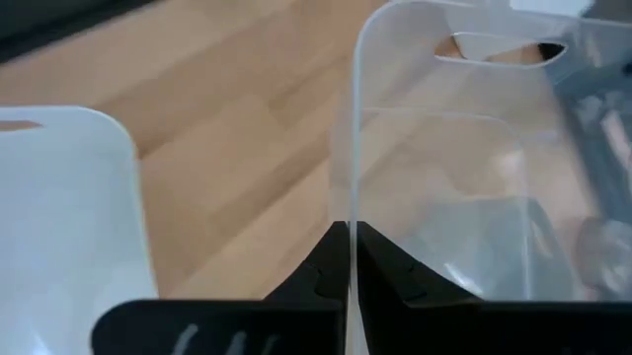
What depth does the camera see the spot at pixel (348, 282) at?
It's roughly 6.7 centimetres from the lens.
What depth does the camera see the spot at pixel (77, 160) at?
It's roughly 21.3 centimetres from the lens.
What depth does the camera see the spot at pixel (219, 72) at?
It's roughly 26.3 centimetres from the lens.
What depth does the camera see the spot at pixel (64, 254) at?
It's roughly 20.7 centimetres from the lens.
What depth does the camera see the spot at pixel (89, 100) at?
It's roughly 21.8 centimetres from the lens.
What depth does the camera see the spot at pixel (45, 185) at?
It's roughly 20.4 centimetres from the lens.
